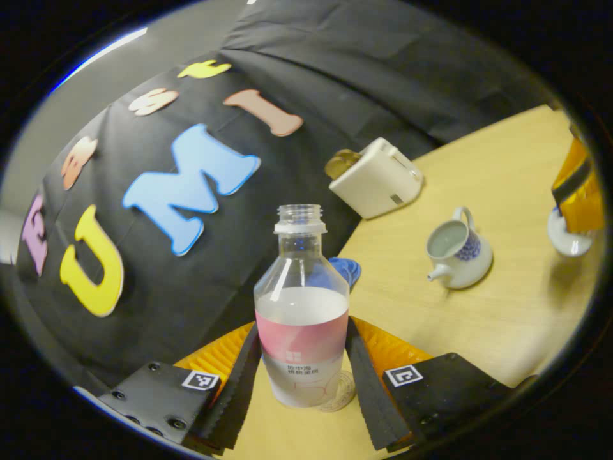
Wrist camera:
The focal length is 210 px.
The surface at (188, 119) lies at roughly 54.5 centimetres from the camera.
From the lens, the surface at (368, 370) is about 7.4 centimetres away.
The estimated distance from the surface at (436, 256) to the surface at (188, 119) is 83.5 centimetres.
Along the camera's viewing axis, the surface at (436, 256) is 20.2 centimetres out.
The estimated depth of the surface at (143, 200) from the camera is 45.2 centimetres.
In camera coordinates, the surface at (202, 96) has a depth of 58.2 centimetres.
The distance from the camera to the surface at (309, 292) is 11.1 centimetres.
